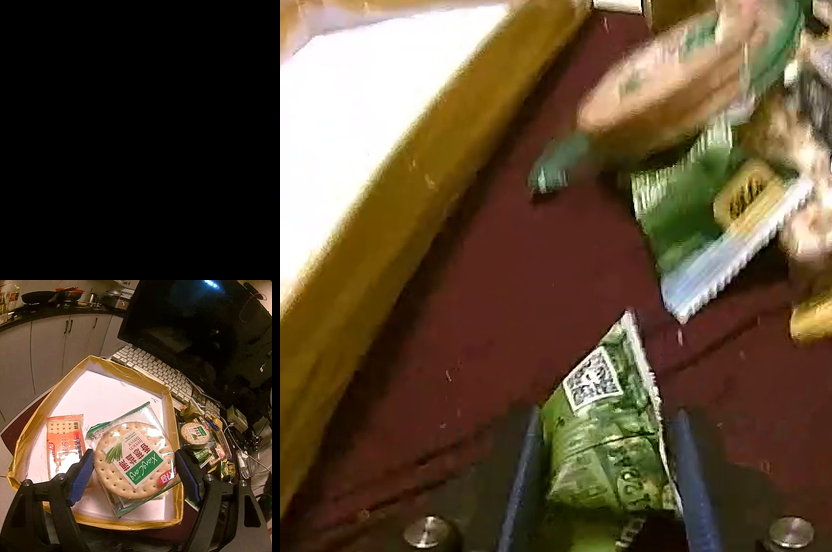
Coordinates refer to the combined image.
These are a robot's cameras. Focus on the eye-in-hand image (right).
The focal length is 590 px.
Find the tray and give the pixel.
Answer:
(385, 214)

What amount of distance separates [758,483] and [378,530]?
9.8 centimetres

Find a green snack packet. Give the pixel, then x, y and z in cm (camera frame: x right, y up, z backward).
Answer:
(606,454), at (1.0, -3.5, -11.2)

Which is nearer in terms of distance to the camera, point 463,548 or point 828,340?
point 463,548

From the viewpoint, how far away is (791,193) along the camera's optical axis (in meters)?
0.137

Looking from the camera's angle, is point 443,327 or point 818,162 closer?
point 818,162

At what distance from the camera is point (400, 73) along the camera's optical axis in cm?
28.9

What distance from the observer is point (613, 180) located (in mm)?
194

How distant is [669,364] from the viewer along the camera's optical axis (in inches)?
5.72

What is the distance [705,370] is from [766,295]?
2.7 cm

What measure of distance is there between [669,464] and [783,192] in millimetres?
72

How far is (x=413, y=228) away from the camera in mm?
188

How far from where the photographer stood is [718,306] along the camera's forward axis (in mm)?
151

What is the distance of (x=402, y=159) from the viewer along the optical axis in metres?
0.178

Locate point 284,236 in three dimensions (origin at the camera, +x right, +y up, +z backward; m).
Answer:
(-0.113, 0.016, -0.228)

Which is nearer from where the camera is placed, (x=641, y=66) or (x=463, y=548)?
(x=463, y=548)

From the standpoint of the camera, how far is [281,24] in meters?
0.353

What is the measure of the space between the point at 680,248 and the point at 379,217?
0.291 feet

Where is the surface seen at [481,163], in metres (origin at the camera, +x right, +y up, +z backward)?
(-0.028, 0.042, -0.218)
